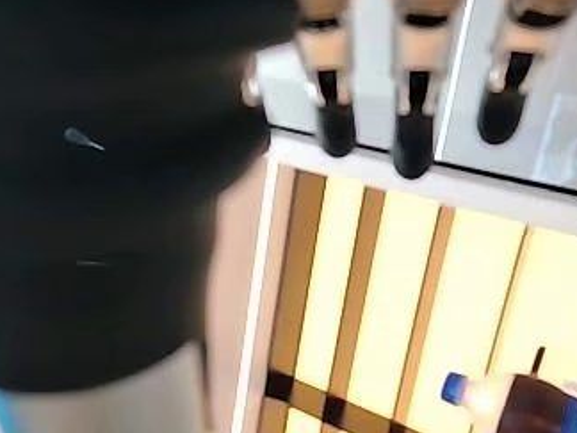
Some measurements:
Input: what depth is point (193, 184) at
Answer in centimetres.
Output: ~6.6 cm
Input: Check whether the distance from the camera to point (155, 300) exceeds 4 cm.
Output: yes
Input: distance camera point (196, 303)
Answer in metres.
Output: ~0.075 m
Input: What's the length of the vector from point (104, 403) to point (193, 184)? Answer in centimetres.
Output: ~3.1 cm
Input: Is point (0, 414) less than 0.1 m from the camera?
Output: yes
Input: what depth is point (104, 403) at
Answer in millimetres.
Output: ~72 mm
